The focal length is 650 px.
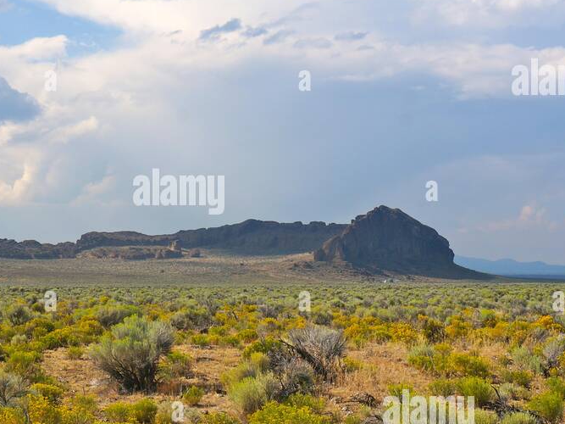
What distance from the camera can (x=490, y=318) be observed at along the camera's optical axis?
23831 millimetres

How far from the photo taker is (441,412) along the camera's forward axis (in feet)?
28.8

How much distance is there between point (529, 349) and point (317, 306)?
16.2 meters

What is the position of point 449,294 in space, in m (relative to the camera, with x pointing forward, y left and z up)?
(45.43, -10.80, -5.51)

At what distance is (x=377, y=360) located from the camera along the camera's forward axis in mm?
15471

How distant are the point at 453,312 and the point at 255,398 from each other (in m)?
19.2

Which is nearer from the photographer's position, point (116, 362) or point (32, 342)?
point (116, 362)

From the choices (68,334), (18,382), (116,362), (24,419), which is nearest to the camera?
(24,419)

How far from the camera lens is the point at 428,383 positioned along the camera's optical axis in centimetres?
1249

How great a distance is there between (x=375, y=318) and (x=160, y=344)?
1270cm

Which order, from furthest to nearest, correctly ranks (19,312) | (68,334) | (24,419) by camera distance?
(19,312), (68,334), (24,419)

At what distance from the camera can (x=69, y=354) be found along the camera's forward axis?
16.1 m

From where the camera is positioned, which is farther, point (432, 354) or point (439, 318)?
point (439, 318)

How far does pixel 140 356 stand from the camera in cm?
1292

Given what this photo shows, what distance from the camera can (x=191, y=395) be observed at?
11.7m

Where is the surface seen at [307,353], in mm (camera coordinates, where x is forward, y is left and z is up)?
(13593, -488, -2899)

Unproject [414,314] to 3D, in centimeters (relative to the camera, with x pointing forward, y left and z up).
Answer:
(2752, -522, -415)

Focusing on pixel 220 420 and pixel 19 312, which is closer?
pixel 220 420

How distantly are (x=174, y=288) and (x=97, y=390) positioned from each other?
4471 centimetres

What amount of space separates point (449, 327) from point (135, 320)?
32.0ft

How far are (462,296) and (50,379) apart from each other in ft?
112

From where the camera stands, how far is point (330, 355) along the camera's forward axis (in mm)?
13825

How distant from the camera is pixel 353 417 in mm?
9850
